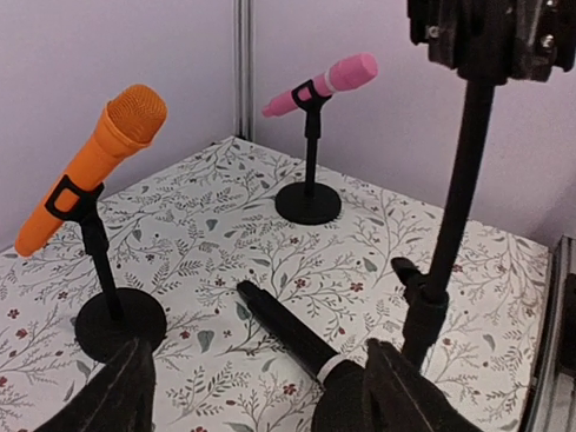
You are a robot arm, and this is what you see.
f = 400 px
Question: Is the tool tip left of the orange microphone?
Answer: No.

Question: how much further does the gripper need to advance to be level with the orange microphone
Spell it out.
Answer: Twenty-two centimetres.

